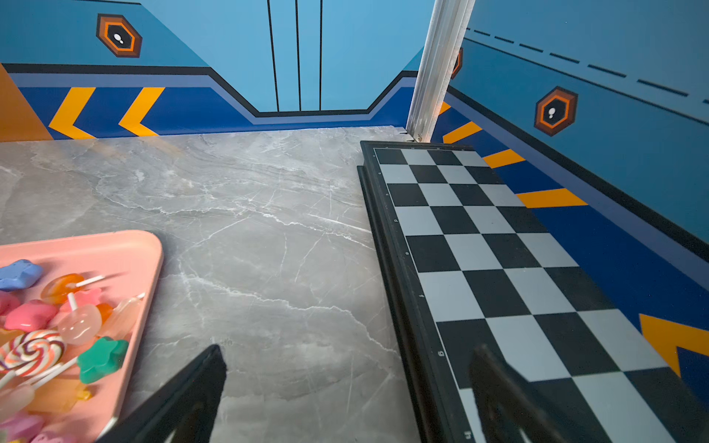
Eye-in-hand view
Right or left: which way to slide the gripper toward the black-and-grey chessboard near (498, 249)?
Right.

With 5 centimetres more along my pointing direction, would I still be short of the pink tray near (127, 249)? Reply YES or NO.
YES.

The black-and-grey chessboard near (498, 249) — how far ahead of the fingertips along the approach axis?
11.6 centimetres.

The pink tray near (127, 249), left or right of the fingertips, and how much?
19.4 centimetres to the left.

